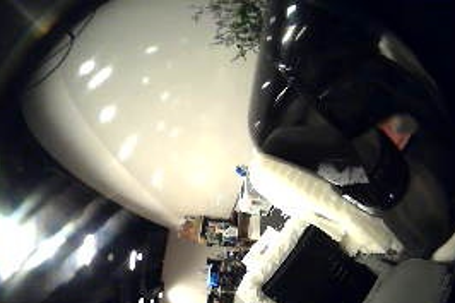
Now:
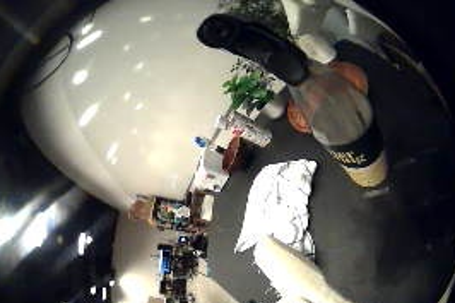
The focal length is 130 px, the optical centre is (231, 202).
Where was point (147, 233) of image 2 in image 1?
[197, 252]
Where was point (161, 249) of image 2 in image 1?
[210, 264]
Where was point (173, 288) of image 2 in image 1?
[220, 302]
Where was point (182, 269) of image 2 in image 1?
[230, 284]
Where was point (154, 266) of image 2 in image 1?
[203, 281]
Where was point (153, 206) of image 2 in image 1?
[201, 225]
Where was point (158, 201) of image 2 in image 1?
[205, 220]
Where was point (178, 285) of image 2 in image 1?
[226, 298]
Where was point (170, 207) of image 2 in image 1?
[217, 228]
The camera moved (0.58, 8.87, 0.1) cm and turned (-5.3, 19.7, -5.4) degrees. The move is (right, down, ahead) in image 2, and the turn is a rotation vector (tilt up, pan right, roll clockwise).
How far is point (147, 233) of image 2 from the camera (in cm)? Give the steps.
In image 1: (197, 252)
Lens distortion: too large to triangulate
Depth ≈ 502.3 cm
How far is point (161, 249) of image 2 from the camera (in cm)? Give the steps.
In image 1: (210, 264)
Lens distortion: too large to triangulate
Depth ≈ 484.7 cm
